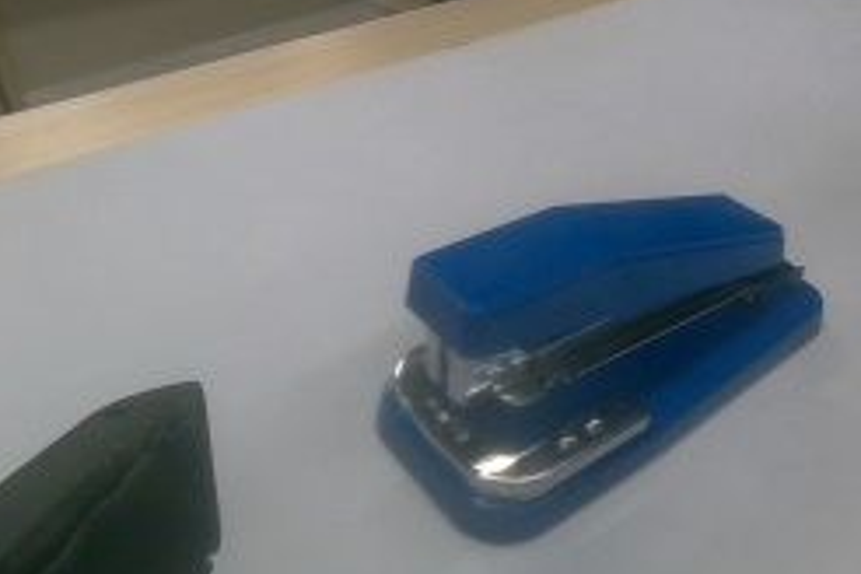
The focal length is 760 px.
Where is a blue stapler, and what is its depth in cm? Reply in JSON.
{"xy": [610, 313], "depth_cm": 17.6}
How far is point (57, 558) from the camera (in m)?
0.062
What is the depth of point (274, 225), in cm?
26.3
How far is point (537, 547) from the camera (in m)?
0.175
